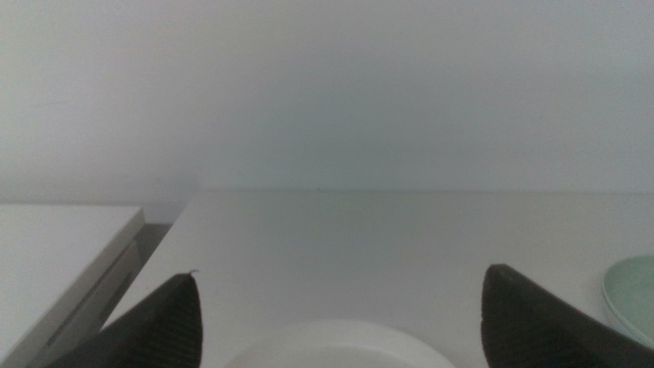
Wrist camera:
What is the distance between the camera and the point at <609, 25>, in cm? Depth: 55.6 cm.
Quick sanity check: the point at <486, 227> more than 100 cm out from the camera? Nope
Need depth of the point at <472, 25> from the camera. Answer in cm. Looks like 55.9 cm.
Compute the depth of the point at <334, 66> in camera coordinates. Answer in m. I'd say 0.582 m.
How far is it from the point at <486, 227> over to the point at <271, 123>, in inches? That's roughly 11.9 in.
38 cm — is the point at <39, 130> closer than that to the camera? Nope
